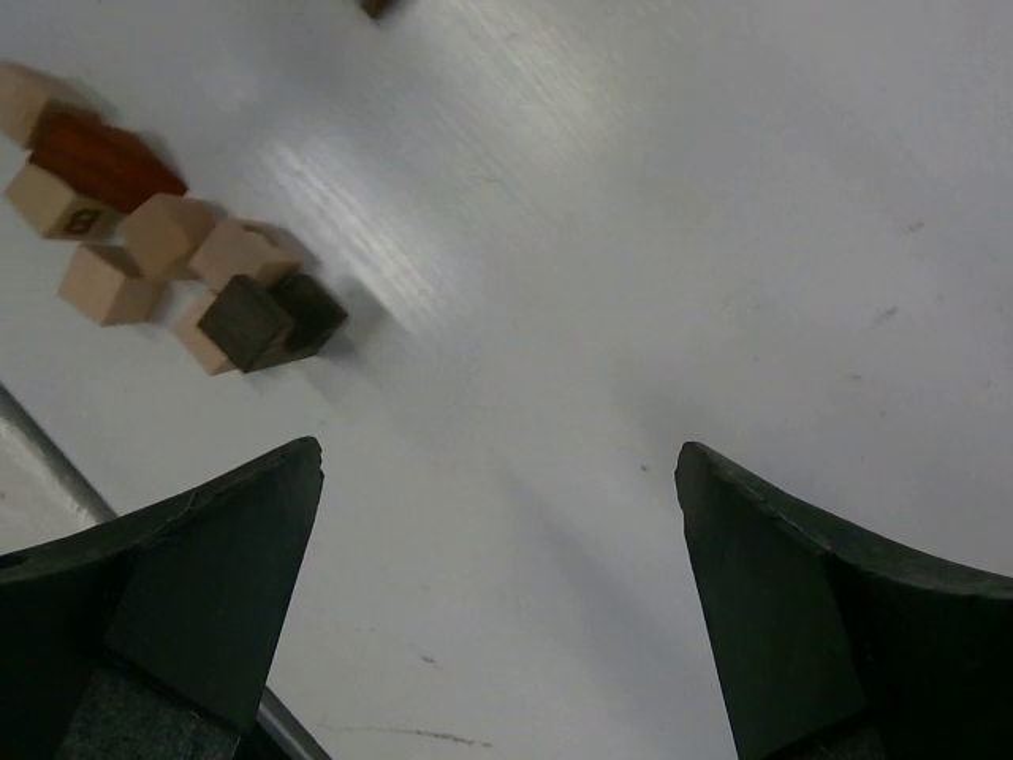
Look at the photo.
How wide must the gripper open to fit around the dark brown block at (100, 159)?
Side to side, the width of the dark brown block at (100, 159) is about 1.4 inches.
